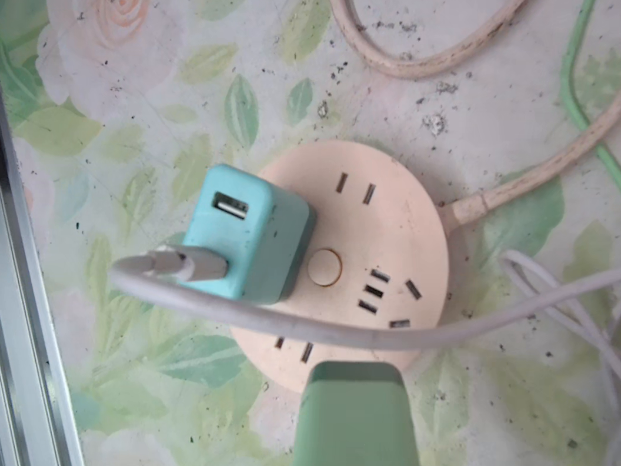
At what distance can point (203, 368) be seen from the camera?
0.211m

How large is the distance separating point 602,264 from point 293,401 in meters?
0.151

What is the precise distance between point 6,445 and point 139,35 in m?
0.243

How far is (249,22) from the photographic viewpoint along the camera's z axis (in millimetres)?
226

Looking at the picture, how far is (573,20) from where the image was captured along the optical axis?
0.168m

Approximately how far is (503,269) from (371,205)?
0.065 meters

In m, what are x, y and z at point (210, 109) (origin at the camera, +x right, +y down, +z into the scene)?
(-0.052, -0.061, 0.228)

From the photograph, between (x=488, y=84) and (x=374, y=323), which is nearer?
(x=374, y=323)

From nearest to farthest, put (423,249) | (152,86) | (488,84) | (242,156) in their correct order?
(423,249)
(488,84)
(242,156)
(152,86)

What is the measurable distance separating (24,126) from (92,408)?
168 mm

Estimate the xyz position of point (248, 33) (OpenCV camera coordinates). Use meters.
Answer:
(-0.031, -0.098, 0.225)

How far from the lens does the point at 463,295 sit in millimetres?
170

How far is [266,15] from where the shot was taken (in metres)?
0.223

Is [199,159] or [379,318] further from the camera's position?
[199,159]

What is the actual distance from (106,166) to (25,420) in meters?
0.151

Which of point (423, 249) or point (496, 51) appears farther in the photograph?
point (496, 51)

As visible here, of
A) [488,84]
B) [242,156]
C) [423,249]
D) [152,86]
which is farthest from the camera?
[152,86]

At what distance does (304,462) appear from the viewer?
0.234 feet

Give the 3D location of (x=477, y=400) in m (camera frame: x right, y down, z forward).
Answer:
(0.074, 0.070, 0.162)

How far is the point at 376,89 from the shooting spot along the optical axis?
19.7 cm

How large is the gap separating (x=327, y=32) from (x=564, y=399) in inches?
7.70

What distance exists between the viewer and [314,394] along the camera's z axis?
0.091m

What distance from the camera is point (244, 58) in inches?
8.82
